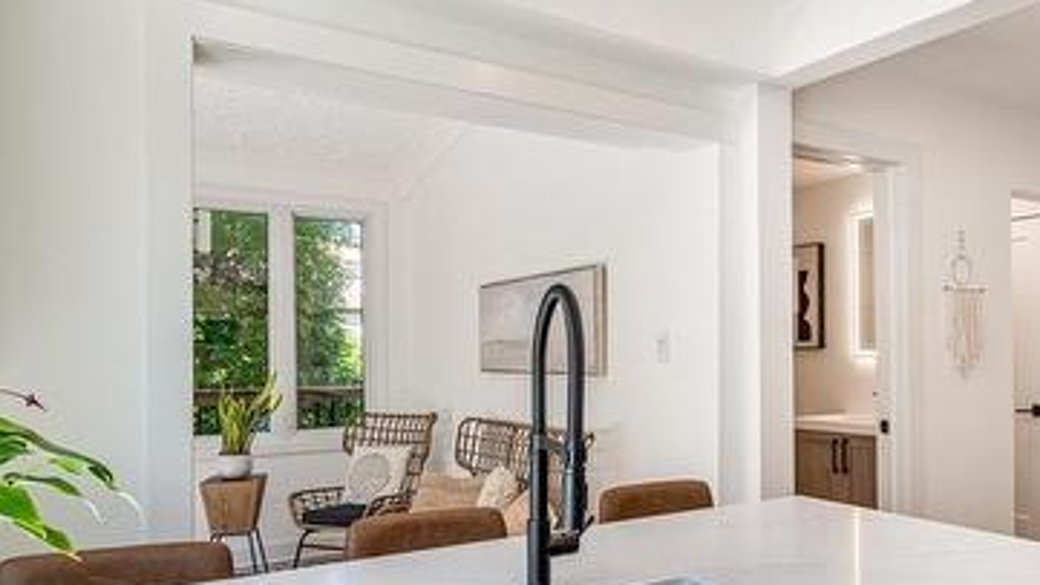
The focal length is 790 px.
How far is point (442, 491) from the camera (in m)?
3.80
